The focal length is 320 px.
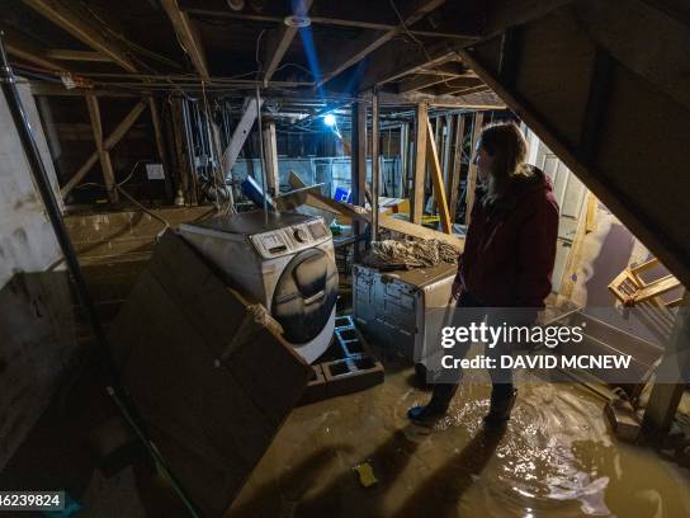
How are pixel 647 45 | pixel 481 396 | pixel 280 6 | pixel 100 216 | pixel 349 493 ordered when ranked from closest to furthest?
pixel 647 45
pixel 280 6
pixel 349 493
pixel 481 396
pixel 100 216

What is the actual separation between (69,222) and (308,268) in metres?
2.28

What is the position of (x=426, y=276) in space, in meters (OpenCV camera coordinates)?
(0.63, 0.13, 2.45)

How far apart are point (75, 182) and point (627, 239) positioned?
16.6ft

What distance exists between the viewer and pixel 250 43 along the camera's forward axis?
2211 millimetres

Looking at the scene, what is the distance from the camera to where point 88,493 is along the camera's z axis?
1.66 metres

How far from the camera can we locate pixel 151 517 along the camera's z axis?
1.53 meters

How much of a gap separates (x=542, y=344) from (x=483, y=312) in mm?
1310

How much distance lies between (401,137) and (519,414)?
6.43m

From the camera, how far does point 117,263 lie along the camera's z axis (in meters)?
2.99

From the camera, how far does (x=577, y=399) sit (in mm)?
2135

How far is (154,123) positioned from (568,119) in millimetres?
3293

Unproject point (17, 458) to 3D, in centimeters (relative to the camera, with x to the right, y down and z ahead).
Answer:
(-179, 109, 183)

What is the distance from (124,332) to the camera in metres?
2.13

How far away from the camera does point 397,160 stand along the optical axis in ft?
27.2

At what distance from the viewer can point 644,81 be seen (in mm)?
909

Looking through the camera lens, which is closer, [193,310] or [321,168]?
[193,310]

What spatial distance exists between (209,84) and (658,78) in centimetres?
264

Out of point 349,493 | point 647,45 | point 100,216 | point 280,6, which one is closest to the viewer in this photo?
point 647,45

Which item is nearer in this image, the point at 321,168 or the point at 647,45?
the point at 647,45

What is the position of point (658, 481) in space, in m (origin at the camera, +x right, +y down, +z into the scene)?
(1.61, 1.14, 1.59)

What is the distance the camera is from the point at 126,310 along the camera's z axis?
2197 mm

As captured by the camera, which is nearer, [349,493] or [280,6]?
[280,6]
